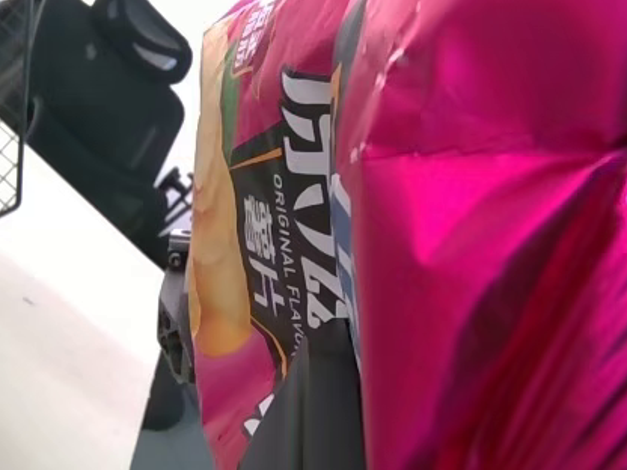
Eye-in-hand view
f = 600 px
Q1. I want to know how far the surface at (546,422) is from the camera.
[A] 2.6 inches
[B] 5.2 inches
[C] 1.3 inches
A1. [A]

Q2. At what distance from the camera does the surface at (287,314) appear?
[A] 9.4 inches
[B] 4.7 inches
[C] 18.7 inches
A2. [B]

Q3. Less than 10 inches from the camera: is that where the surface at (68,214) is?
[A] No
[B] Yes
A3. [A]

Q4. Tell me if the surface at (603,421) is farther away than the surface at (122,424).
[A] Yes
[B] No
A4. [B]

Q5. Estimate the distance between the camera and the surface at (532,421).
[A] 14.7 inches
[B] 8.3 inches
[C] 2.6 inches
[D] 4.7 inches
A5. [C]

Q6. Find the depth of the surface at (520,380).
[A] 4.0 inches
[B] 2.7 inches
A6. [B]

